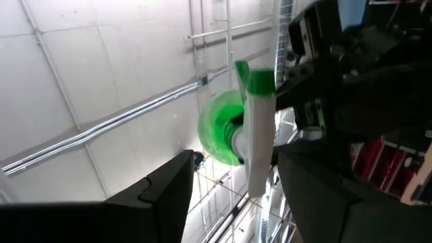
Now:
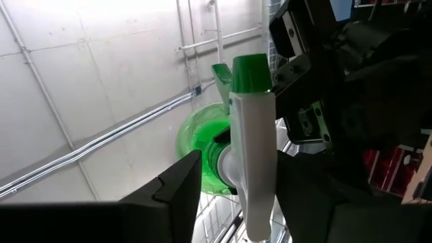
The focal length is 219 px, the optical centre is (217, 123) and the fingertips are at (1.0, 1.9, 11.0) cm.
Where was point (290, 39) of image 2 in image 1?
[303, 42]
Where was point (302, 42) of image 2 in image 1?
[312, 47]
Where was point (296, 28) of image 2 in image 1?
[309, 34]
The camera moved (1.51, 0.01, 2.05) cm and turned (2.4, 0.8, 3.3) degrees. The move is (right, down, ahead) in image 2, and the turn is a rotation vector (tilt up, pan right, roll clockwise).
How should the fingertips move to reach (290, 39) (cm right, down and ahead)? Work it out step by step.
In image 1: (303, 42)
Lens distortion: small
With the camera's turn undone = (303, 42) rotated by (-2.4, -0.8, -3.3) degrees = (294, 48)
Shift in y = 48 − 39 = 9 px, too small to triangulate
Estimated depth ≈ 16.0 cm
Right of the camera = (x − centre x) × depth ÷ focal length = (290 − 217) × 16.0 ÷ 219 = 5.3 cm
Down from the camera = (y − centre y) × depth ÷ focal length = (39 − 123) × 16.0 ÷ 219 = -6.1 cm
From the fingertips = (right, down, depth) − fingertips = (5.3, -6.1, 16.0) − (1.0, 1.9, 11.0) = (4.3, -8.0, 5.0) cm
If I closed now, would that point be between the fingertips? no
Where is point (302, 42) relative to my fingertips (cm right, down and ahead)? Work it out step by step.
In image 1: (312, 47)
Lens distortion: small, but the parallax is too slight for a reliable depth
Estimated depth ≈ 15.0 cm
Right of the camera = (x − centre x) × depth ÷ focal length = (302 − 217) × 15.0 ÷ 219 = 5.8 cm
Down from the camera = (y − centre y) × depth ÷ focal length = (42 − 123) × 15.0 ÷ 219 = -5.5 cm
From the fingertips = (right, down, depth) − fingertips = (5.8, -5.5, 15.0) − (1.0, 1.9, 11.0) = (4.8, -7.4, 4.0) cm
If I closed now, would that point be between the fingertips? no
